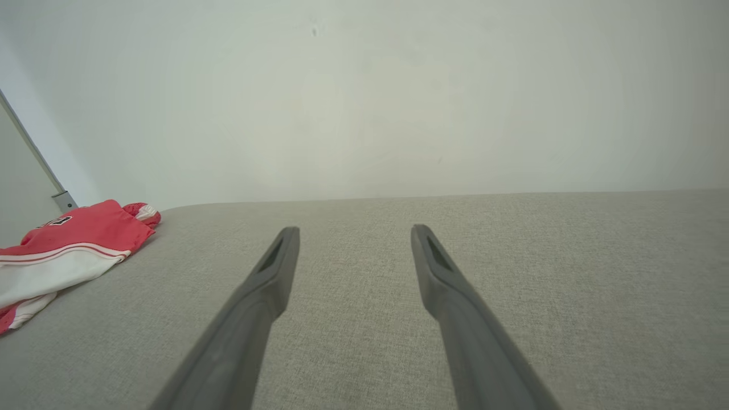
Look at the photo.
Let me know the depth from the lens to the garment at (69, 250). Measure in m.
0.340 metres
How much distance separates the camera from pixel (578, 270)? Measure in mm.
205 millimetres
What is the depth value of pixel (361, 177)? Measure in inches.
22.3 inches
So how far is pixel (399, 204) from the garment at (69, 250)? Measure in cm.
43.4 centimetres
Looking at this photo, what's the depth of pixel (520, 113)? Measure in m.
0.429 metres
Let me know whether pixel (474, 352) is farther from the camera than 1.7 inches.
yes
